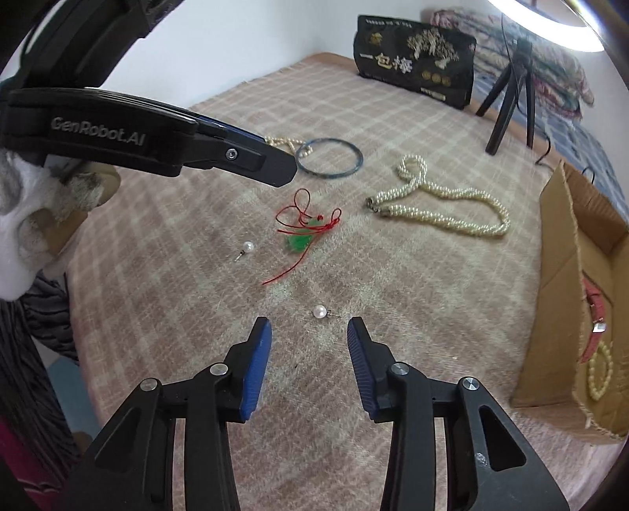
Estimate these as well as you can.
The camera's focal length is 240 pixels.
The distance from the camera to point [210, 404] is 6.0 cm.
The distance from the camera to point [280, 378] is 13.5 cm.
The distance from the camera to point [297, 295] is 16.2 cm.
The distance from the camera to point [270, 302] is 16.2 cm.
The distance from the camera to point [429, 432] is 4.5 cm.
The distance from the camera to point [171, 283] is 18.0 cm.
